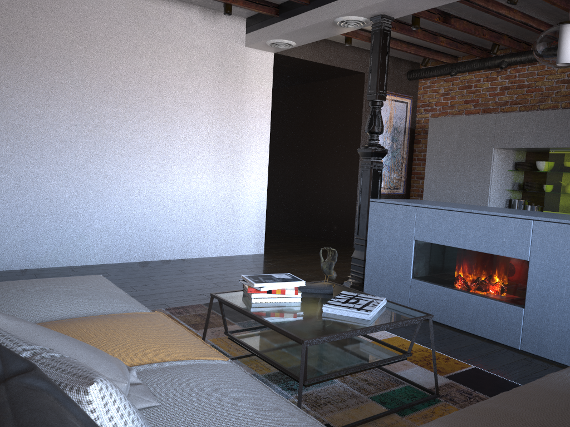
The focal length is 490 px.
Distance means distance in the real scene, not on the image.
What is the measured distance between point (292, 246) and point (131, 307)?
4571 mm

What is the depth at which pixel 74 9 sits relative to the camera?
456 cm

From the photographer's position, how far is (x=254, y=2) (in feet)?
16.0

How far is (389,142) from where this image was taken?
7.08m

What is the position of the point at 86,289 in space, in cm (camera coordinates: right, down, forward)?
(-100, 37, 247)

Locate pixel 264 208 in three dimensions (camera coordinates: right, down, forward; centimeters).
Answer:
(-25, -10, 602)

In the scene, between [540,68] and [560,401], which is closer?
[560,401]

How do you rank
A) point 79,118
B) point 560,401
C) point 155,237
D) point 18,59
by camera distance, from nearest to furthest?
point 560,401 < point 18,59 < point 79,118 < point 155,237

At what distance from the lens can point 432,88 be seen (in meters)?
7.19

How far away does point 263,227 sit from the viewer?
6036 mm

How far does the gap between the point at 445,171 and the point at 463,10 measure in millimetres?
1948

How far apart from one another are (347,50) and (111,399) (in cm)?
638

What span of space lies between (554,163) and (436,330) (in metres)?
3.12

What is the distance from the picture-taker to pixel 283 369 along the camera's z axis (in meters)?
2.05

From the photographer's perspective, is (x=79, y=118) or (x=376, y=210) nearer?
(x=376, y=210)

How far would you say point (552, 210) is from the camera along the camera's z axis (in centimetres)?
545

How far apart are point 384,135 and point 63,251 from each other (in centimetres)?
446

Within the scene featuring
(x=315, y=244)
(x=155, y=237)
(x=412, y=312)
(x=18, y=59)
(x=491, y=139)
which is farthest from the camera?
(x=315, y=244)

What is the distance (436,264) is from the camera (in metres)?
3.56

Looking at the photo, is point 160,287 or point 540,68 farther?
point 540,68

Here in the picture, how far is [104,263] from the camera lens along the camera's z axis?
16.3 ft

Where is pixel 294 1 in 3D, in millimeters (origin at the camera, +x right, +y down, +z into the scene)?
(91, -2007, 4596)

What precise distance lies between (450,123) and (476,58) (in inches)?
47.2
